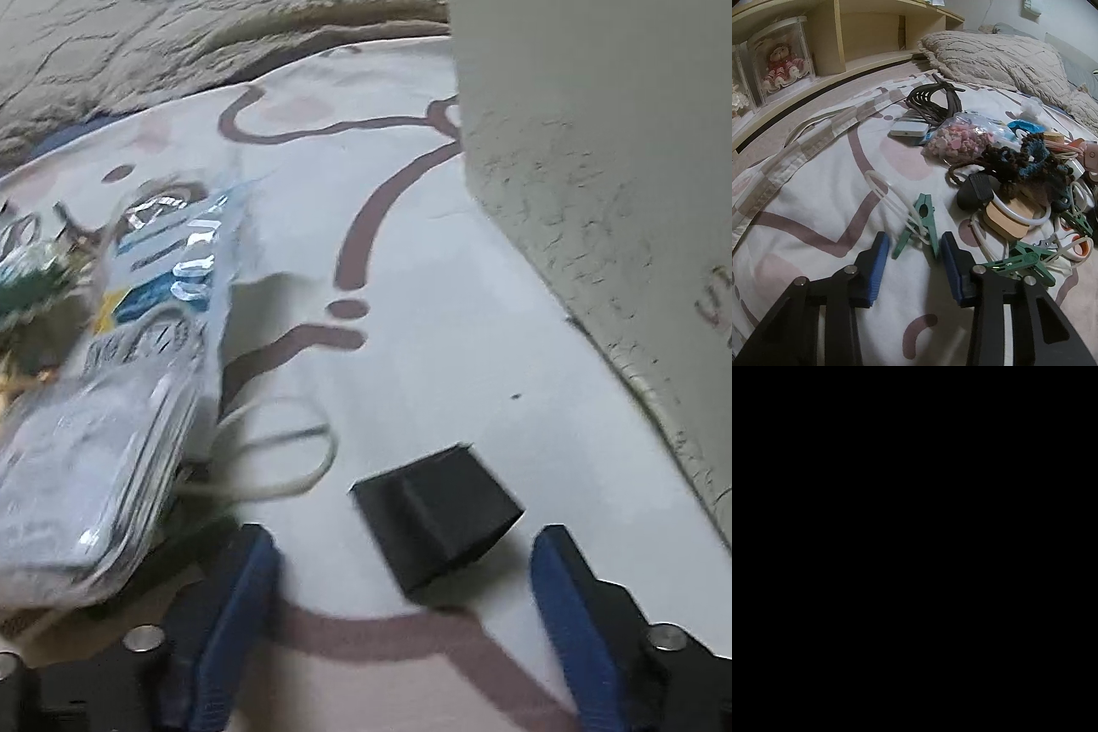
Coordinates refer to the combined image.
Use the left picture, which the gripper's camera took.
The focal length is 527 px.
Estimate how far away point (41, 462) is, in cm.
10.6
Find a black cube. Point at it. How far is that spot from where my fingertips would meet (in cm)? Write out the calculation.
Where the fingertips would meet: pixel (409, 546), depth ≈ 12.9 cm
Black cube: pixel (439, 514), depth ≈ 10.5 cm
Ahead = object depth - fingertip depth = 10.5 - 12.9 = -2.4 cm
Right of the fingertips ≈ 0.6 cm
Down from the fingertips ≈ -1.4 cm
Straight-line distance = sqrt(ahead^2 + right^2 + down^2) = sqrt((-2.4)^2 + 0.6^2 + (-1.4)^2) = 2.8 cm
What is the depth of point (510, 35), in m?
0.128
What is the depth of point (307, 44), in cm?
33.1
